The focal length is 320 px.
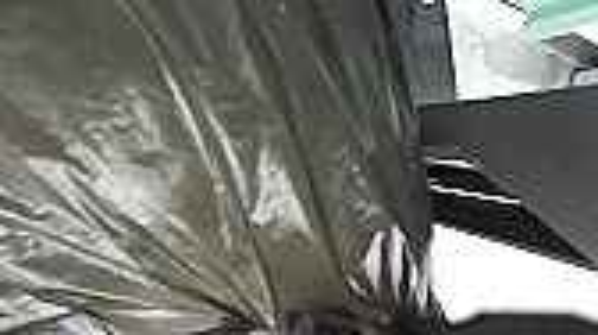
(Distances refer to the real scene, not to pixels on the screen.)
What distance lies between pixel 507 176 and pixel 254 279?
126 millimetres

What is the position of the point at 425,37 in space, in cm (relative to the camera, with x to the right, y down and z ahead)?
(22.8, -23.5, 58.1)

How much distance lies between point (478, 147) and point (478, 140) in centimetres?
1.1

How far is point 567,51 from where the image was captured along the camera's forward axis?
1.113m

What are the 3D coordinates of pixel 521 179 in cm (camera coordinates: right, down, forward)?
(10.3, 0.6, 14.9)

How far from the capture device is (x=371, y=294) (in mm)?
136

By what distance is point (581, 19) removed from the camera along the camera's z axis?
0.960 meters

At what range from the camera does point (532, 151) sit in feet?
0.439

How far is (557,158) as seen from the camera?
6.06 inches

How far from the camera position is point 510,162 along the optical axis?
0.464ft

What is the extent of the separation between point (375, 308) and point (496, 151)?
0.284 ft

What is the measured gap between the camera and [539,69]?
1125 mm

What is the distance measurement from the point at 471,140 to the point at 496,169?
0.060 feet

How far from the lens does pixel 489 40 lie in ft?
3.307

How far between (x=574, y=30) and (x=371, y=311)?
4.349 feet

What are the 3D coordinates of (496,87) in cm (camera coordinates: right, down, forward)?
(64.0, -26.0, 104.4)

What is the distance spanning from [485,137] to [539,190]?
0.036m

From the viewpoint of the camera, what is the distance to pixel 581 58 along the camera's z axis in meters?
1.130
